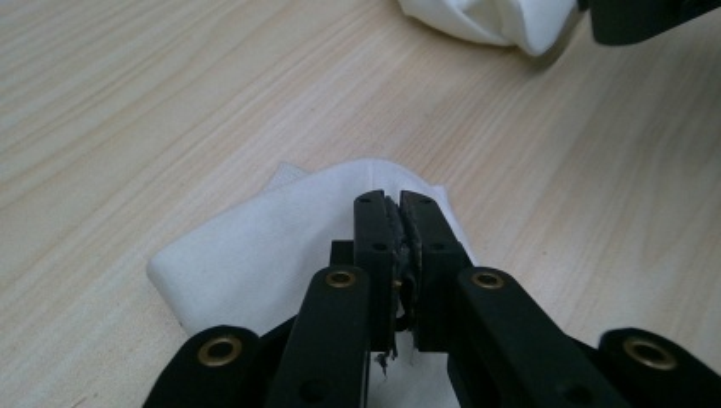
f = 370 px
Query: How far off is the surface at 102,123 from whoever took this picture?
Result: 14.4 centimetres
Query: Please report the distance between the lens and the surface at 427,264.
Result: 7.7 centimetres
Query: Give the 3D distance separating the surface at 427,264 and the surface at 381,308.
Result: 1.3 centimetres
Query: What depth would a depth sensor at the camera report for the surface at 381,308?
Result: 7.7 centimetres
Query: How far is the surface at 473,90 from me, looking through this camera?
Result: 16.5 centimetres
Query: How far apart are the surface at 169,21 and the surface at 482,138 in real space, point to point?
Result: 15.3 centimetres
